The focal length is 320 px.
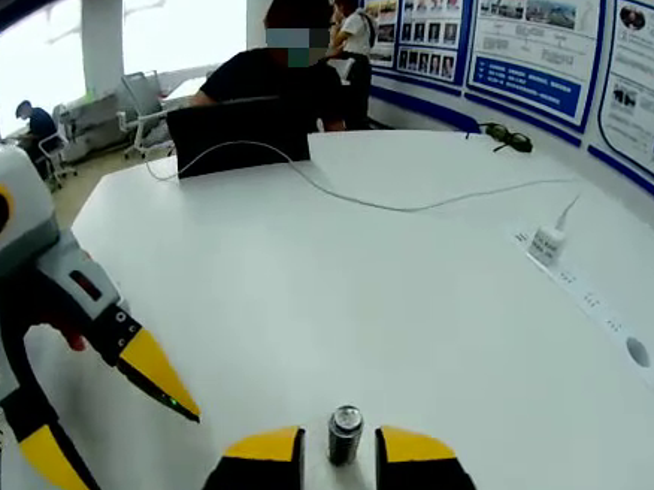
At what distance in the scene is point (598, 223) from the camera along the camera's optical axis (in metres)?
0.429

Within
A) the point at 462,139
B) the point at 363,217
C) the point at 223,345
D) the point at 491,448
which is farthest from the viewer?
the point at 462,139

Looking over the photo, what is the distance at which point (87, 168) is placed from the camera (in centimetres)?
307.8

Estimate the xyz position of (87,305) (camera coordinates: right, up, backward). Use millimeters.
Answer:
(-118, -25, -120)

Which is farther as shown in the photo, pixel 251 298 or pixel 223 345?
pixel 251 298

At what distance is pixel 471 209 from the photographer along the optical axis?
1.328 feet

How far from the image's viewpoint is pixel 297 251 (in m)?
0.313

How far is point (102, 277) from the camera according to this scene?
5.29 inches

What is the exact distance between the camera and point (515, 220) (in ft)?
1.285

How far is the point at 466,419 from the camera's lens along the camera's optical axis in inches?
6.55

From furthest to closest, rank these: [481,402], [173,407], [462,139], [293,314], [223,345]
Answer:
1. [462,139]
2. [293,314]
3. [223,345]
4. [481,402]
5. [173,407]

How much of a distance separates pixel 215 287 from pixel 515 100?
8.254ft

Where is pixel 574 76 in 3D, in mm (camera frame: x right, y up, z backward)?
(1564, 1169, -1353)

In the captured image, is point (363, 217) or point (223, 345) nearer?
point (223, 345)

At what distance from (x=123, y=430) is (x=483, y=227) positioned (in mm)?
425

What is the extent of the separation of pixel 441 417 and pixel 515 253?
0.239 m

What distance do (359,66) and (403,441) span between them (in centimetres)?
245.6

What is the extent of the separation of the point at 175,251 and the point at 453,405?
0.981 feet

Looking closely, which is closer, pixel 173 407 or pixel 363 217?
pixel 173 407

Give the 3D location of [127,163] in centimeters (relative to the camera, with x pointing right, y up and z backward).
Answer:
(-223.5, 97.7, -295.7)

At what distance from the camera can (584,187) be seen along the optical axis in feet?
1.939

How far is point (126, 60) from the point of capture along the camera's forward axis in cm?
307.8

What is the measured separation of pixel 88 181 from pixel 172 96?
183.9cm
